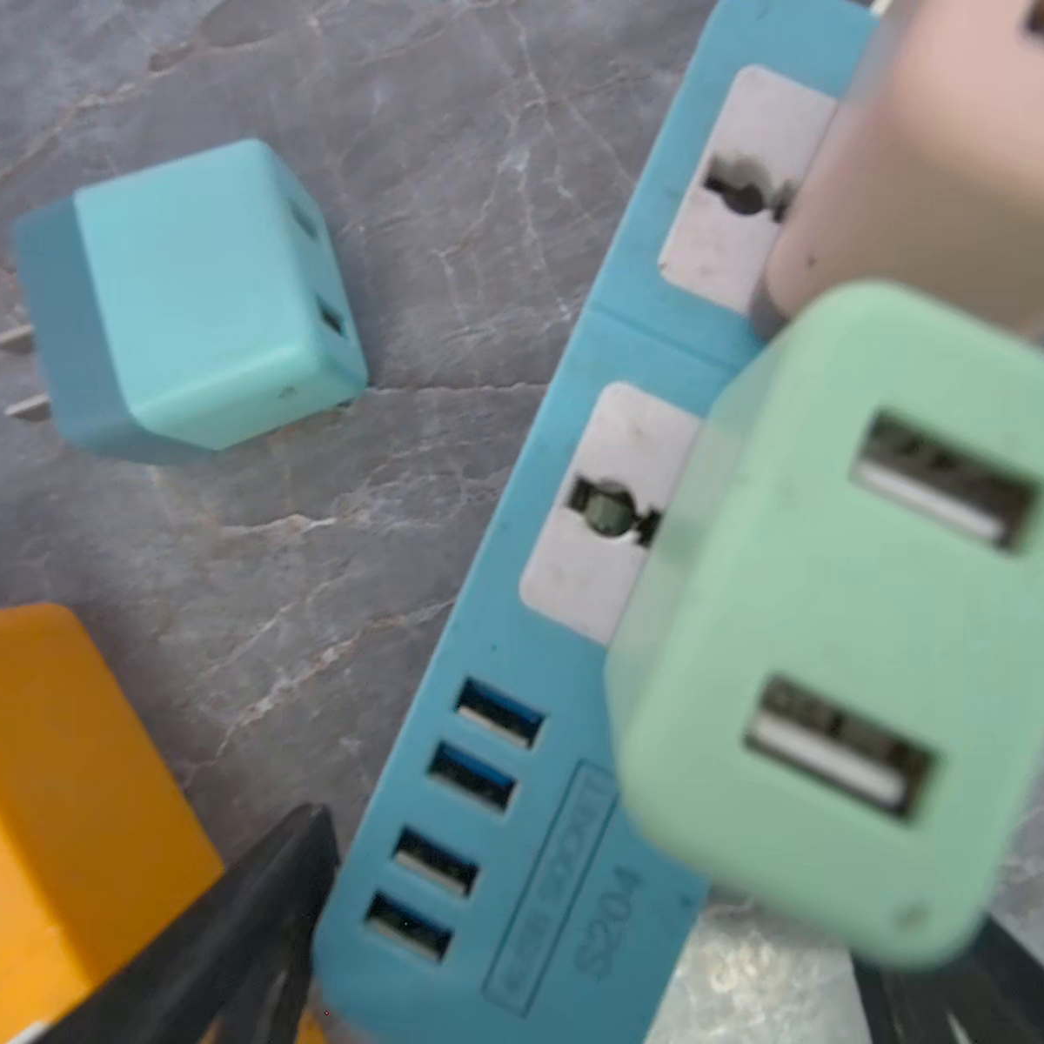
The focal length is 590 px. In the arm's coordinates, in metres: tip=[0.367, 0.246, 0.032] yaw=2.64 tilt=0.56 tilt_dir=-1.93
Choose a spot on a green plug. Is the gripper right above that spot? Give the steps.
Green plug: at (854, 636)
Where the gripper would land: (574, 839)
Error right in the image ≈ 0.024 m
Error up in the image ≈ 0.037 m
Image right, in the arm's axes = (cos(yaw), sin(yaw)) = (cos(2.64), sin(2.64)) = (-0.877, 0.481)
Image up, in the arm's axes = (-sin(yaw), cos(yaw)) = (-0.481, -0.877)
Move = error right * image right + error up * image up = 0.024 * (-0.877, 0.481) + 0.037 * (-0.481, -0.877) = (-0.039, -0.021) m
Goal = tip + move = (0.367, 0.246) + (-0.039, -0.021) = (0.328, 0.225) m
Length of the move = sqrt((-0.039)^2 + (-0.021)^2) = 0.044 m
Lined up (within 0.02 m)? 0.044 >= 0.02, so no
